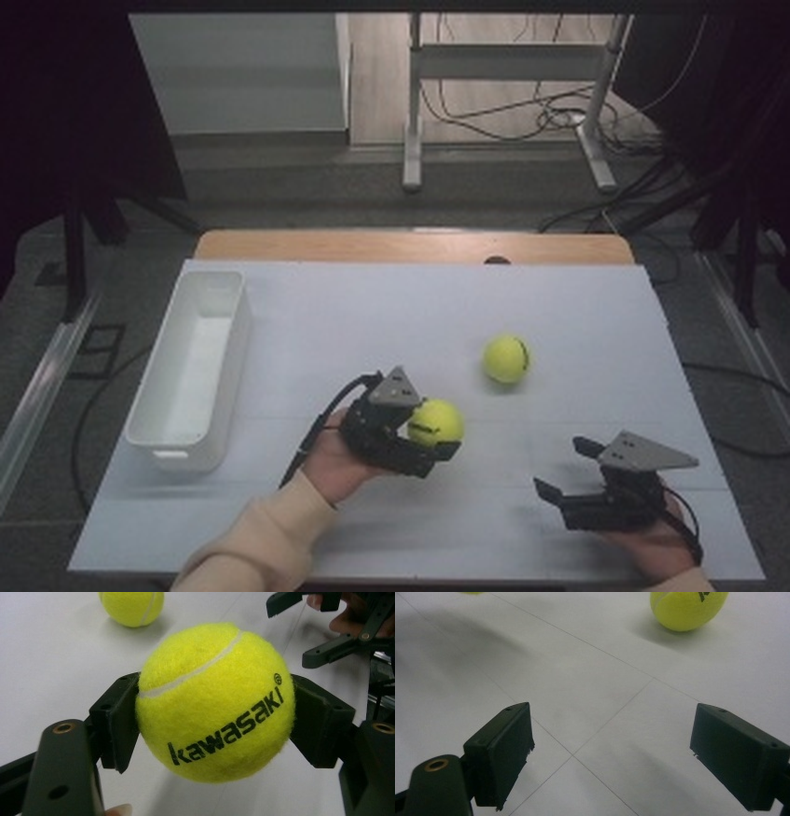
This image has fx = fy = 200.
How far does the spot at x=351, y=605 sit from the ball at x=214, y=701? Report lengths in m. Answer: 0.277 m
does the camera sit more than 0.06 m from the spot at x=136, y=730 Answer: yes
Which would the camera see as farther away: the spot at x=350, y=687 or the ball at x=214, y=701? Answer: the spot at x=350, y=687
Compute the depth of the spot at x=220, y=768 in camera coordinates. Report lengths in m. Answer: 0.061 m
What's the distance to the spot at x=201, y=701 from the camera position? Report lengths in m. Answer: 0.055 m
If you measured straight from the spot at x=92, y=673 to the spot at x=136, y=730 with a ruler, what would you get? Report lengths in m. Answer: 0.136 m
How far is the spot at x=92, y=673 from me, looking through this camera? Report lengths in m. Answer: 0.195 m
